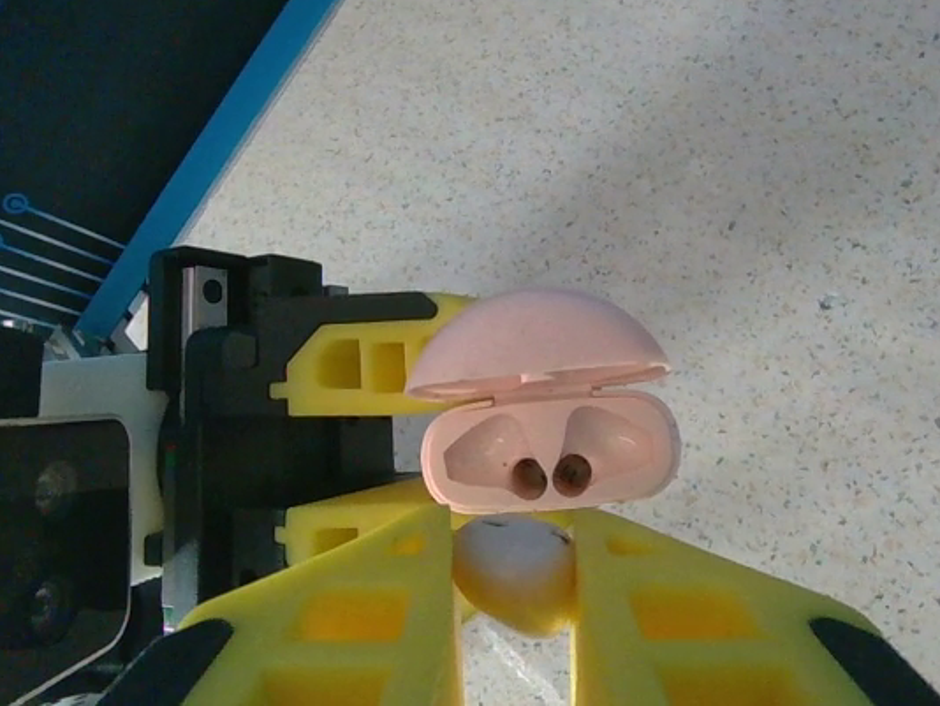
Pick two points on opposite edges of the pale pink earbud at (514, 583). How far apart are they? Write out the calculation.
True span: about 1.3 cm
Endpoints: (514, 516), (514, 627)
Span in pixels = 627 - 516 = 111 px
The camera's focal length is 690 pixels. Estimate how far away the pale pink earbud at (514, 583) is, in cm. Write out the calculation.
Distance from the camera = focal length * true span / span in pixels = 690 * 1.3 / 111 = 8.1 cm
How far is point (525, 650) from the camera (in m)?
0.351
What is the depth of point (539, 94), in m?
0.460
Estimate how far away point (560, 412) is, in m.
0.127
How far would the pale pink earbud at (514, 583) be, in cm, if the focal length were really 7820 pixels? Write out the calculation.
Distance from the camera = focal length * true span / span in pixels = 7820 * 1.3 / 111 = 91.6 cm
